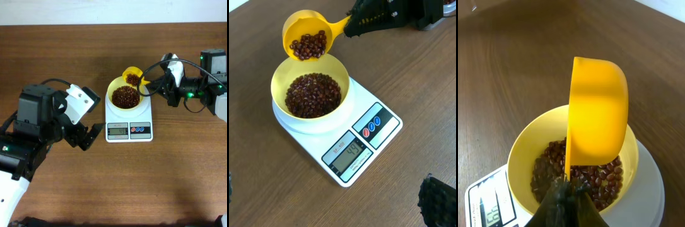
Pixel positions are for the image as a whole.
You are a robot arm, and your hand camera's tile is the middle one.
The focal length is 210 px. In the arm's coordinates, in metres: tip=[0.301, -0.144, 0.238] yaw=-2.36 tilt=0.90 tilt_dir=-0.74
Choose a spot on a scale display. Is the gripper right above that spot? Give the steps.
Scale display: at (346, 154)
Where the gripper would land: (336, 203)
Gap right in the image: about 0.017 m
Gap up in the image: about 0.071 m
Image right, in the arm's axes = (cos(yaw), sin(yaw)) = (cos(-2.36), sin(-2.36)) = (-0.710, -0.704)
Image up, in the arm's axes = (-sin(yaw), cos(yaw)) = (0.704, -0.710)
Move = gap right * image right + gap up * image up = 0.017 * (-0.710, -0.704) + 0.071 * (0.704, -0.710) = (0.038, -0.062) m
Target = tip + move = (0.301, -0.144) + (0.038, -0.062) = (0.339, -0.206) m
Length of the move = sqrt(0.038^2 + (-0.062)^2) = 0.073 m
Lined up (within 0.02 m)? 0.073 >= 0.02, so no
